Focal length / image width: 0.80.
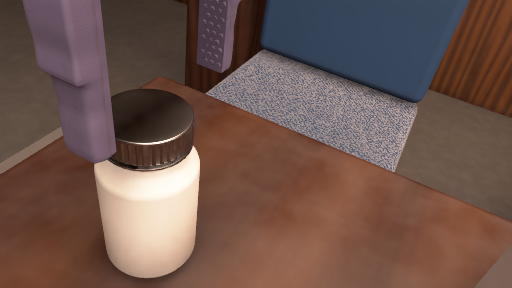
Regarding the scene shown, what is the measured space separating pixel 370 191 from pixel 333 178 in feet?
0.10

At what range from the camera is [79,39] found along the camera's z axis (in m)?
0.12

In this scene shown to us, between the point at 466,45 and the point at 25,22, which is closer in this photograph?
the point at 466,45

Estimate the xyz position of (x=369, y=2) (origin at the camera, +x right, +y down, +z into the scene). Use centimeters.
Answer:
(26.0, -32.4, 94.0)

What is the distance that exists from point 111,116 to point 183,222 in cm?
9.5

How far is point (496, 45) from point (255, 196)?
190.9 centimetres

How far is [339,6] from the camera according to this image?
0.98 meters

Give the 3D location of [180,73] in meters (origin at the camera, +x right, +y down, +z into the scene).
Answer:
(-0.342, -0.319, 1.860)

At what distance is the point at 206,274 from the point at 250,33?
1.02 metres

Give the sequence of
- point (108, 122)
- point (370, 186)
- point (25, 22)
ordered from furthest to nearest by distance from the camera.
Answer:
point (25, 22) > point (370, 186) > point (108, 122)

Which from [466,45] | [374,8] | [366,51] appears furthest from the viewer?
[466,45]

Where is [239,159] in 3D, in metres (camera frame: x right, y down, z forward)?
(-0.014, 0.013, 0.345)

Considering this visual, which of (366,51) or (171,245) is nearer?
(171,245)

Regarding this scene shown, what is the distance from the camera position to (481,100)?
6.479 feet

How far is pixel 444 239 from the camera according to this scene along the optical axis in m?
0.31

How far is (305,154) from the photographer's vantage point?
0.36 meters

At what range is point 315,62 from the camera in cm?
108.2

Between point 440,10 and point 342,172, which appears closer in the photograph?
point 342,172

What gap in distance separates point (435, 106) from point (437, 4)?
1166 millimetres

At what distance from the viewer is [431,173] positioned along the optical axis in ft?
5.08

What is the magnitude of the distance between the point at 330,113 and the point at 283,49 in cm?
26.1

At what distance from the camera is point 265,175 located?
335mm

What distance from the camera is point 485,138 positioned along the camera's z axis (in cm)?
178.6
